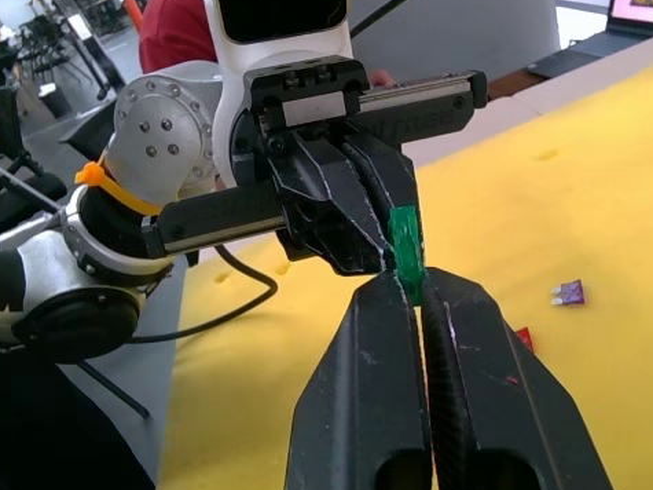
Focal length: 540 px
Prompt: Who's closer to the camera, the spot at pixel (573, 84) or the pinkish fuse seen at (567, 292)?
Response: the pinkish fuse seen at (567, 292)

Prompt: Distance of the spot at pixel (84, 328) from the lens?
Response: approximately 31.6 cm

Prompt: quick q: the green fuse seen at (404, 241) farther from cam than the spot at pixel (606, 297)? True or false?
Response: false

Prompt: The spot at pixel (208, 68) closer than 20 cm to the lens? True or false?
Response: false

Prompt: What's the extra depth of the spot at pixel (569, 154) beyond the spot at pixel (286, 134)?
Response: approximately 29.3 cm

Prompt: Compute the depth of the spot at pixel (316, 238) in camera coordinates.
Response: approximately 15.0 cm

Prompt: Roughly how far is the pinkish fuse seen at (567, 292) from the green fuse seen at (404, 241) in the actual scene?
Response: approximately 26.3 cm

